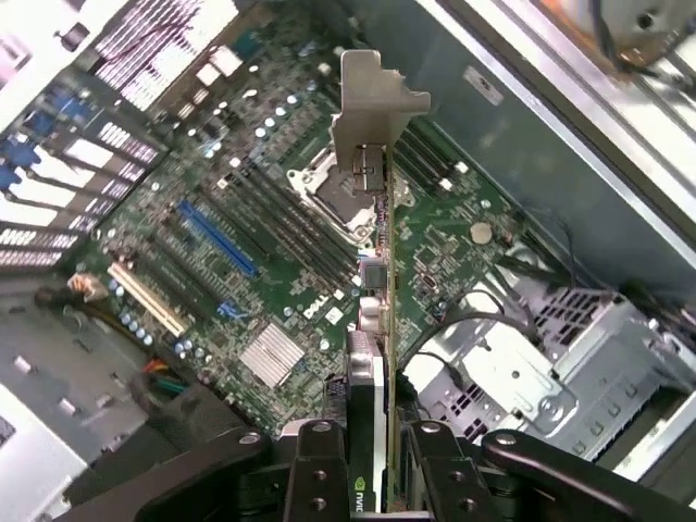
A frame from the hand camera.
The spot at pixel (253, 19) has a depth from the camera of 37.2cm.
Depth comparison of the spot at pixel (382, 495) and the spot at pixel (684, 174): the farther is the spot at pixel (684, 174).
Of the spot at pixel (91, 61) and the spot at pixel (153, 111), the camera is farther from the spot at pixel (153, 111).
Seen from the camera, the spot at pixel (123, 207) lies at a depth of 39.0cm.
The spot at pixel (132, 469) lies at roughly 25.1cm from the camera.
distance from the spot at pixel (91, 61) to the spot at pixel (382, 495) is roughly 28.1cm
